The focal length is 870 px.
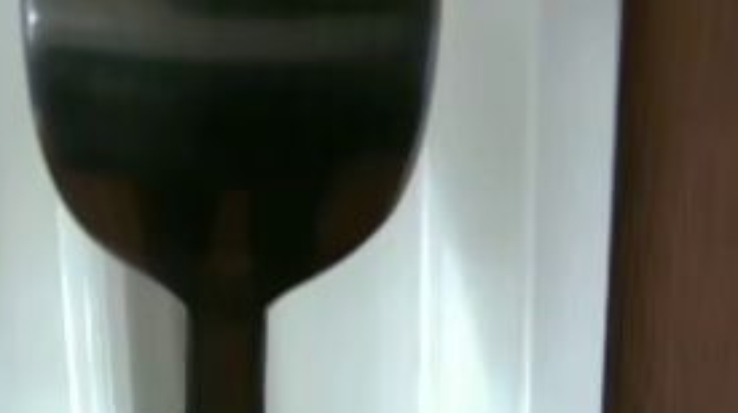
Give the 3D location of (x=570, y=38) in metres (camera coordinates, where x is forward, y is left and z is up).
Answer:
(0.210, -0.045, 0.039)

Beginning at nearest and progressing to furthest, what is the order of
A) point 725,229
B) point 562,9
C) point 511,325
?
point 562,9 → point 511,325 → point 725,229

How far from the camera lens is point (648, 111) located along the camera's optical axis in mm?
275

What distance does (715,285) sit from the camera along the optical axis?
296mm

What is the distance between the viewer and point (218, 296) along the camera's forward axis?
89mm

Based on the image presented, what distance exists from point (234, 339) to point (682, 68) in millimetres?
220

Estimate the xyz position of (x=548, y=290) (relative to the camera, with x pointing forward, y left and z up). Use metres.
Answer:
(0.223, -0.042, -0.020)

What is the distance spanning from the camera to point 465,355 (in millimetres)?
268

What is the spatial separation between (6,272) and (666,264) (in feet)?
0.66

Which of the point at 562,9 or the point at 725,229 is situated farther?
the point at 725,229

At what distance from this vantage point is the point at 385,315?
0.26 meters

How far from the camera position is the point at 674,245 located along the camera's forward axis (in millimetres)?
289

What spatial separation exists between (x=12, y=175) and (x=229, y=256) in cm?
16.5

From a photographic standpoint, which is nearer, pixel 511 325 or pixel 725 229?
pixel 511 325

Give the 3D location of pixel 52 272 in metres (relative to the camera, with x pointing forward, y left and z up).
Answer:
(0.238, 0.090, -0.019)

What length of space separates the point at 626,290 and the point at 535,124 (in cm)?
9.5

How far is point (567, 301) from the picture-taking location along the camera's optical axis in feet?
0.74

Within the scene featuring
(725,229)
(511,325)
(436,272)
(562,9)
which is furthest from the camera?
(725,229)

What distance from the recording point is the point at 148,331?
0.24 m

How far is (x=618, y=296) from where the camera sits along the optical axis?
28.7cm

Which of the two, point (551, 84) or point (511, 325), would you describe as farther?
point (511, 325)

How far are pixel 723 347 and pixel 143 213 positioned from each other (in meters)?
0.26

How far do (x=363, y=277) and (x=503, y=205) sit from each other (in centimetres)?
5.0
